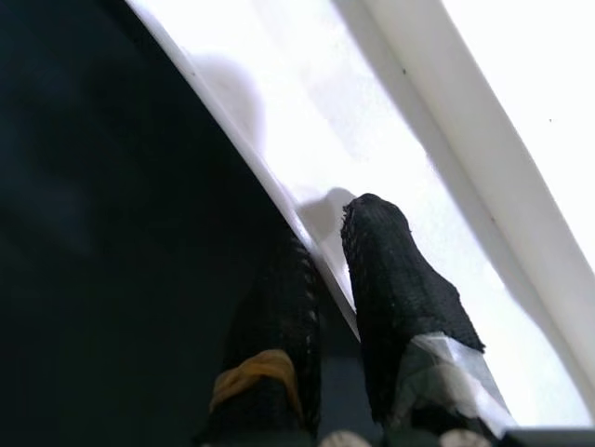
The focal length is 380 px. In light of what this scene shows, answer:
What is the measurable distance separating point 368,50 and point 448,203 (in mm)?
60

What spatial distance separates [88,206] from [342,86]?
9.0 centimetres

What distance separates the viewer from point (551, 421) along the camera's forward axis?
0.477 feet

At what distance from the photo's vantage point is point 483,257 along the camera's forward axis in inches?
5.45

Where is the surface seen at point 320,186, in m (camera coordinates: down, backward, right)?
(-0.010, -0.122, 0.007)

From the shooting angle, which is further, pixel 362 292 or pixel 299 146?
pixel 299 146

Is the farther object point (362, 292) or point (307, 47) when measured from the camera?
point (307, 47)

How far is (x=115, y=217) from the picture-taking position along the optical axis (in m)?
0.12

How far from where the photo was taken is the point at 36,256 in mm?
118

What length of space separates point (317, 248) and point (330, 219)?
27 mm

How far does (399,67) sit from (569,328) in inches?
4.59

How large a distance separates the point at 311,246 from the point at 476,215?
2.99 inches

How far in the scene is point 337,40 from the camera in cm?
12.5

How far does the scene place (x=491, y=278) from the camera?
0.14m

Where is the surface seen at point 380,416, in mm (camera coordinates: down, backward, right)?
(32, -61, 13)

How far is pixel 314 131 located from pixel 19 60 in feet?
0.29

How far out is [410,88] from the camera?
0.428ft

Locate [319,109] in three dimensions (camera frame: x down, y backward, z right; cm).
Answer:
(-3.6, -12.4, 0.7)

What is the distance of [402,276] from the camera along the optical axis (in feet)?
0.21

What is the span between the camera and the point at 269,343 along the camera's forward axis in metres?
0.06

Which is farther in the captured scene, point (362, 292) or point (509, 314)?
point (509, 314)
